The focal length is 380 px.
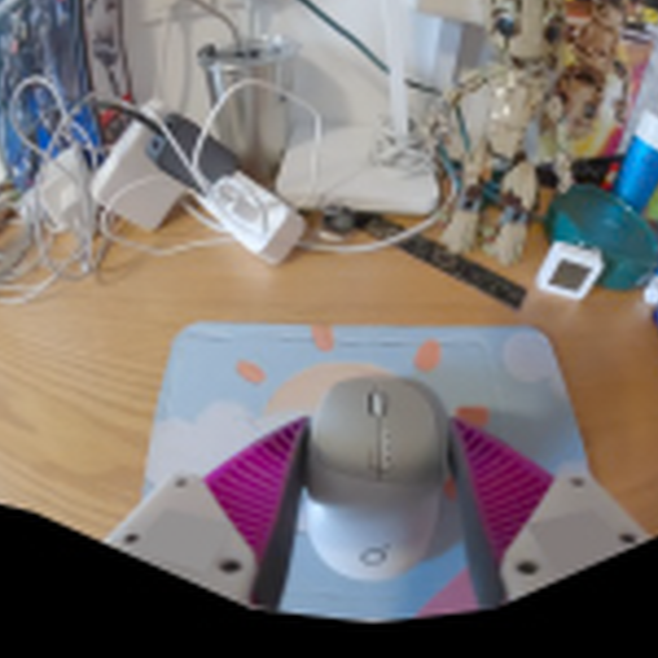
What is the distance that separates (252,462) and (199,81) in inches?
17.68

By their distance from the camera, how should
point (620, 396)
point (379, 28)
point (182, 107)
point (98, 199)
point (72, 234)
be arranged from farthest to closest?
1. point (182, 107)
2. point (72, 234)
3. point (379, 28)
4. point (98, 199)
5. point (620, 396)

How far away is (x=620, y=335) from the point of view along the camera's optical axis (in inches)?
10.98

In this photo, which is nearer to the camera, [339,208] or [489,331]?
[489,331]

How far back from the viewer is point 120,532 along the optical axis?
0.248 ft

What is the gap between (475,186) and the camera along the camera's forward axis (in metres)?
0.299

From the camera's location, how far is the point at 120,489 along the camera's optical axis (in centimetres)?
21.3

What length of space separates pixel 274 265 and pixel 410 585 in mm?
268

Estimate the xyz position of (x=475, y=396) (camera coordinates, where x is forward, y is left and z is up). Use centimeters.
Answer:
(25.1, -10.0, -5.0)

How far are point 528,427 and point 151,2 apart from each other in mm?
562

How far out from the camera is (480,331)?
11.15 inches

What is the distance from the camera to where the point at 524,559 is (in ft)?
0.222

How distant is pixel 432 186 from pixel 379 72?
0.162m

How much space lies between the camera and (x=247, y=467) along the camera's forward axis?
122 millimetres

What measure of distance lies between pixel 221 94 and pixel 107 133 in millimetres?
178

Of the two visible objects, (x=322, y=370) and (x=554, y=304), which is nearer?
(x=322, y=370)

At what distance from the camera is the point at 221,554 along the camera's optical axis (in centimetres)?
7.7

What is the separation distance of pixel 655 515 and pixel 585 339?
6.89 inches

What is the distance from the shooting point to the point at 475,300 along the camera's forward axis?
306mm

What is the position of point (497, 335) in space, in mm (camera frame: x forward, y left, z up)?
(280, -131, -8)

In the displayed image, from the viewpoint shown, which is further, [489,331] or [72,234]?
[72,234]

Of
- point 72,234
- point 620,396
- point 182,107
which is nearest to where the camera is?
point 620,396

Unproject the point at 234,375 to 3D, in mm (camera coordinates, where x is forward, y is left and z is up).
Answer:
(265, 67, -33)
